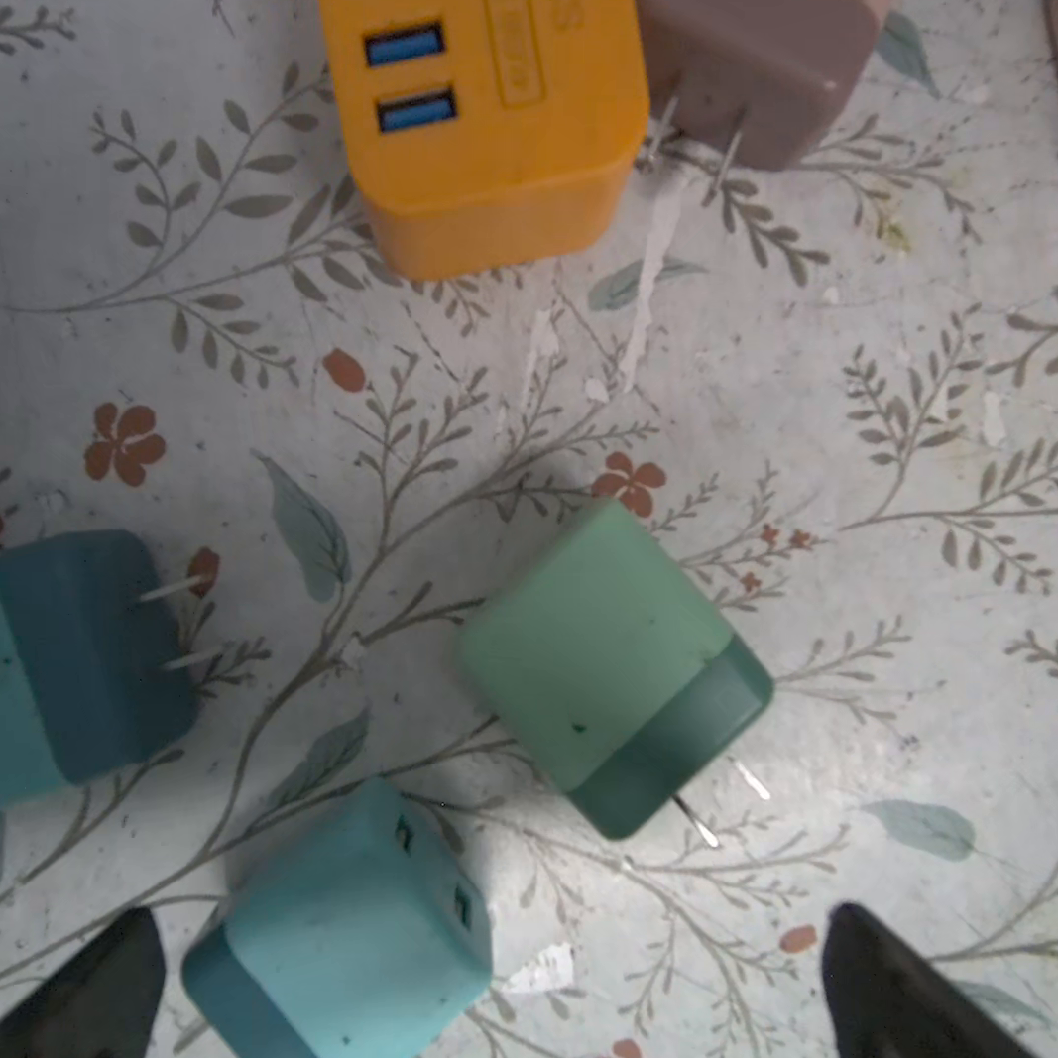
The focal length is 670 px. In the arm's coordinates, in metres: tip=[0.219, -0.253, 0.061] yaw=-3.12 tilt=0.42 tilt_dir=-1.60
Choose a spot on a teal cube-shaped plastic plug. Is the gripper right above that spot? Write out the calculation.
Teal cube-shaped plastic plug: pixel (336, 958)
Where the gripper would land: (483, 799)
Gap right in the image ≈ -0.025 m
Gap up in the image ≈ -0.014 m
Image right, in the arm's axes = (cos(yaw), sin(yaw)) = (cos(-3.12), sin(-3.12)) = (-1.000, -0.022)
Image up, in the arm's axes = (-sin(yaw), cos(yaw)) = (0.022, -1.000)
Move = gap right * image right + gap up * image up = -0.025 * (-1.000, -0.022) + (-0.014) * (0.022, -1.000) = (0.025, 0.015) m
Goal = tip + move = (0.219, -0.253) + (0.025, 0.015) = (0.244, -0.238) m
Distance to move = sqrt(0.025^2 + 0.015^2) = 0.029 m
Lined up (within 0.02 m)? 0.029 >= 0.02, so no
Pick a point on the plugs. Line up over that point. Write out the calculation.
Plugs: pixel (611, 659)
Where the gripper would land: (483, 799)
Gap right in the image ≈ 0.022 m
Gap up in the image ≈ 0.034 m
Image right, in the arm's axes = (cos(yaw), sin(yaw)) = (cos(-3.12), sin(-3.12)) = (-1.000, -0.022)
Image up, in the arm's axes = (-sin(yaw), cos(yaw)) = (0.022, -1.000)
Move = gap right * image right + gap up * image up = 0.022 * (-1.000, -0.022) + 0.034 * (0.022, -1.000) = (-0.021, -0.034) m
Goal = tip + move = (0.219, -0.253) + (-0.021, -0.034) = (0.198, -0.287) m
Distance to move = sqrt((-0.021)^2 + (-0.034)^2) = 0.040 m
Already lined up (within 0.02 m)? 0.040 >= 0.02, so no
